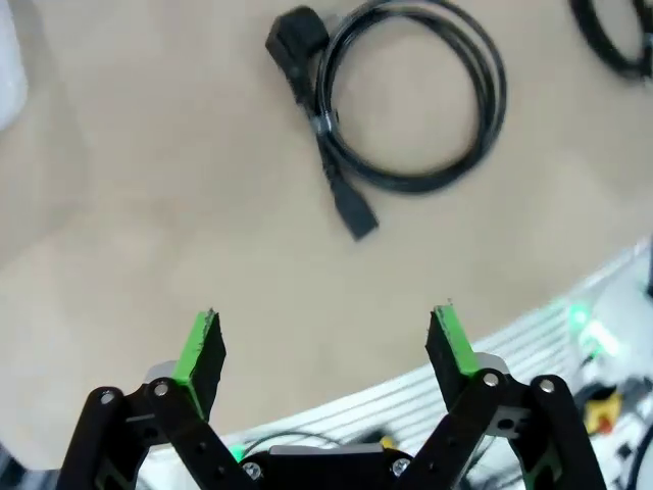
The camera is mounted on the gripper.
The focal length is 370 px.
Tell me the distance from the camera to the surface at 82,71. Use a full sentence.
The surface at 82,71 appears at a camera distance of 22.6 centimeters.
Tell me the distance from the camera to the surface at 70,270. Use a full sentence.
The surface at 70,270 appears at a camera distance of 27.6 centimeters.
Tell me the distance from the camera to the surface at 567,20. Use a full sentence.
The surface at 567,20 appears at a camera distance of 25.3 centimeters.
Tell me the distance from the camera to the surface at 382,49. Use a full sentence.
The surface at 382,49 appears at a camera distance of 25.3 centimeters.
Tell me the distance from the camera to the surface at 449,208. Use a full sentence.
The surface at 449,208 appears at a camera distance of 30.1 centimeters.
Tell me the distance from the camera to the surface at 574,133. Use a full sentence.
The surface at 574,133 appears at a camera distance of 29.2 centimeters.
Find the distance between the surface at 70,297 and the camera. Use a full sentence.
The range from the camera to the surface at 70,297 is 28.4 centimeters.
